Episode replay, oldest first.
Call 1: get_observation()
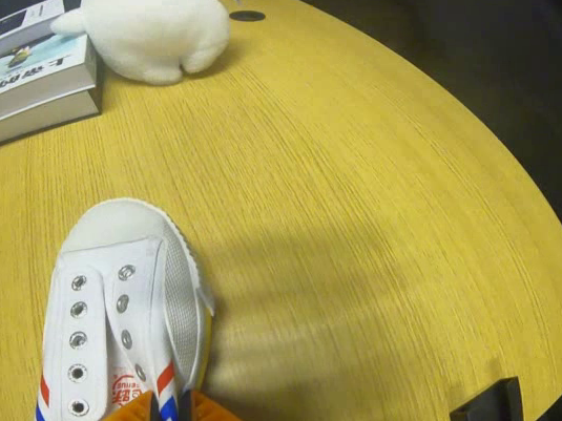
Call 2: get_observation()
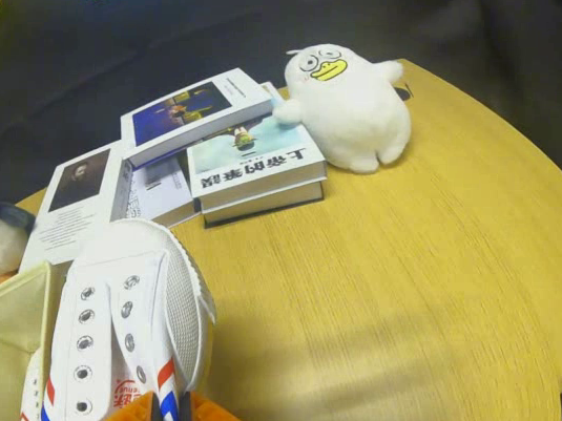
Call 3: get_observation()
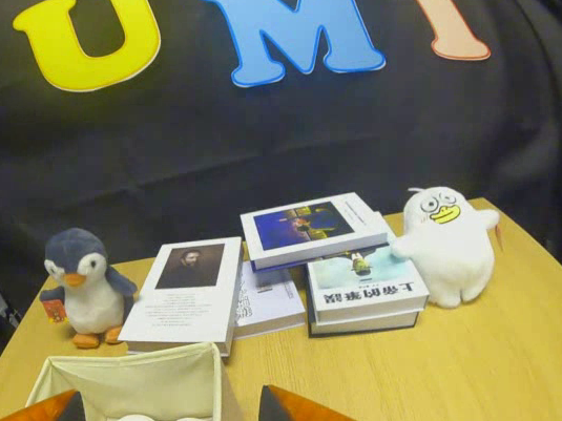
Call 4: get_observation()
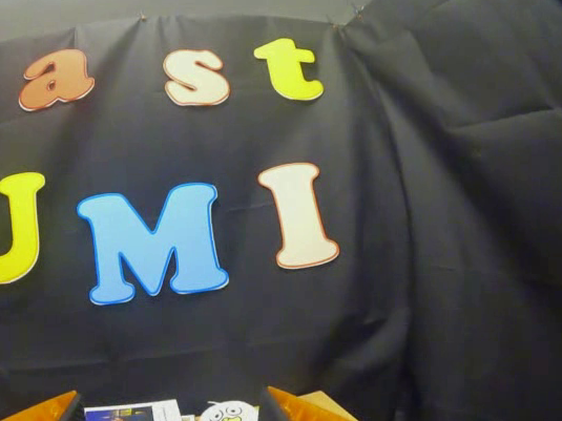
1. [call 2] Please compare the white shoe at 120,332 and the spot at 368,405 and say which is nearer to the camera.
white shoe at 120,332
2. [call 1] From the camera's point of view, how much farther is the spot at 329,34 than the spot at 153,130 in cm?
13.3
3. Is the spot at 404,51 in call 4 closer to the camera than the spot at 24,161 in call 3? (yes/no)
No
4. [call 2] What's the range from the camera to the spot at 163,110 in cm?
53.5
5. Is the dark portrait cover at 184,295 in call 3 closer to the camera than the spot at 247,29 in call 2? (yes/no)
Yes
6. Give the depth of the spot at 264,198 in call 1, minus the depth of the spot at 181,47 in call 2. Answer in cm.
-38.4
